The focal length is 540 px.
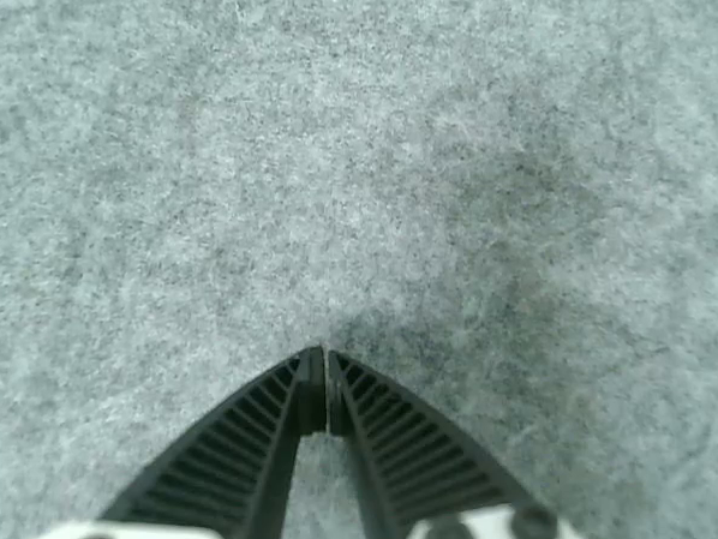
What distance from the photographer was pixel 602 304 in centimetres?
15.5

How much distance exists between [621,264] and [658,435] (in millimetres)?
48

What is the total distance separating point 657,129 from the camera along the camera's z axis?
0.527ft

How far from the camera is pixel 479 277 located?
0.501ft

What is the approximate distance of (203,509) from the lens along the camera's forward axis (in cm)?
8.1

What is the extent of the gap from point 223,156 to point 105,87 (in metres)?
0.04

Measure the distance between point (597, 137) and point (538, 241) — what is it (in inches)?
1.40

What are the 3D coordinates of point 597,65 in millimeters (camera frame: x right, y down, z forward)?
(69, -59, 161)

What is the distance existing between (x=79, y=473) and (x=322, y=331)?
7.1 cm

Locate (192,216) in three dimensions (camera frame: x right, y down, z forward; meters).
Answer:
(-0.045, -0.014, 0.147)

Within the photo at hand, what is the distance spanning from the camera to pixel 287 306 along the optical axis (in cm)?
15.0

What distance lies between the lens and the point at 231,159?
0.15 m

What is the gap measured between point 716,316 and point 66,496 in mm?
182

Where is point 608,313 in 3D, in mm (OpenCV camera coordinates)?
(69, 12, 155)

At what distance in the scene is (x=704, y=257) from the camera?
158 millimetres

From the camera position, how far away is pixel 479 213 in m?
0.15

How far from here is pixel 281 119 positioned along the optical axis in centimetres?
15.1

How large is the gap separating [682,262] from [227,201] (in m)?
0.13
